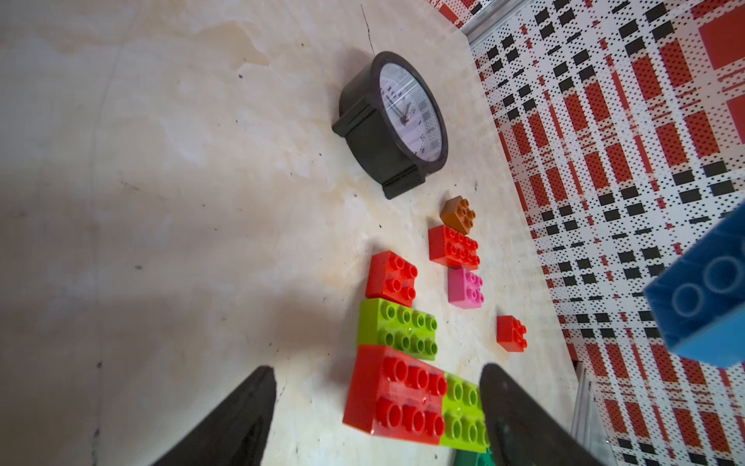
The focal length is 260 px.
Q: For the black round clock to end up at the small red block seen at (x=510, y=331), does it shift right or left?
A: right
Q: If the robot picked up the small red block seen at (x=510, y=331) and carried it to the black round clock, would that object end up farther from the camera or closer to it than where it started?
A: closer
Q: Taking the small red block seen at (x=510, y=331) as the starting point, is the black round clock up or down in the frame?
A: up
